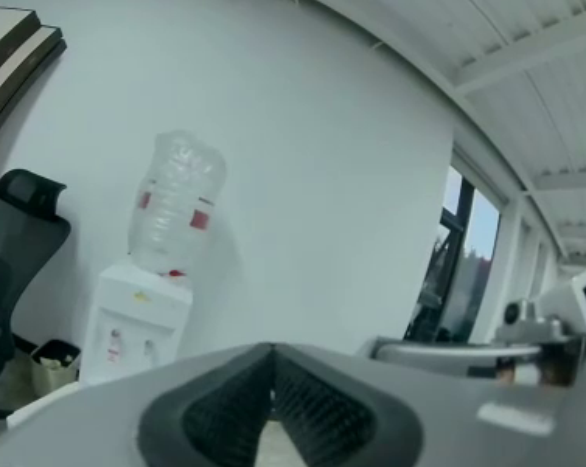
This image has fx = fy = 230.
The picture puts the dispenser at (132,325) at a depth of 0.57 m.
Between the spot at (289,98) and the dispenser at (132,325), the distance is 1.29 m.
In the comparison between the spot at (338,224) and the spot at (468,162), the closer to the camera is the spot at (338,224).
In the comparison between the spot at (383,261) and the spot at (233,294), the closer to the camera is the spot at (233,294).
The estimated distance from the spot at (417,179) to the spot at (364,194) is 0.51 m.
In camera coordinates, the spot at (417,179) has a depth of 1.57 m.
